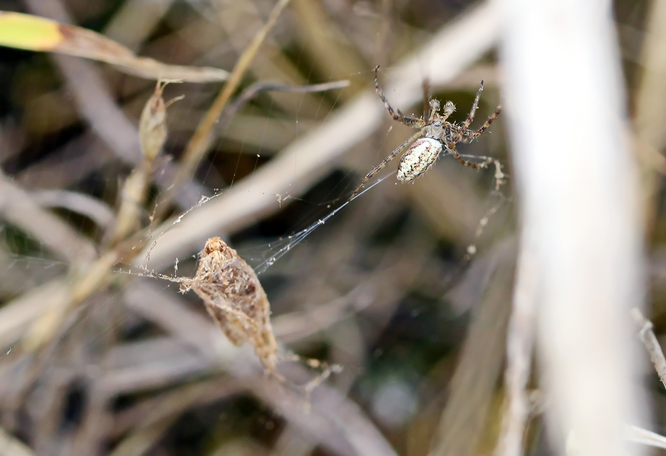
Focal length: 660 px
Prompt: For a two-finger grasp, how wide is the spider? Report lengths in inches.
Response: 0.4 in

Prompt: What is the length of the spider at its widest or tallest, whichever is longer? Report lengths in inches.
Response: 0.6 in

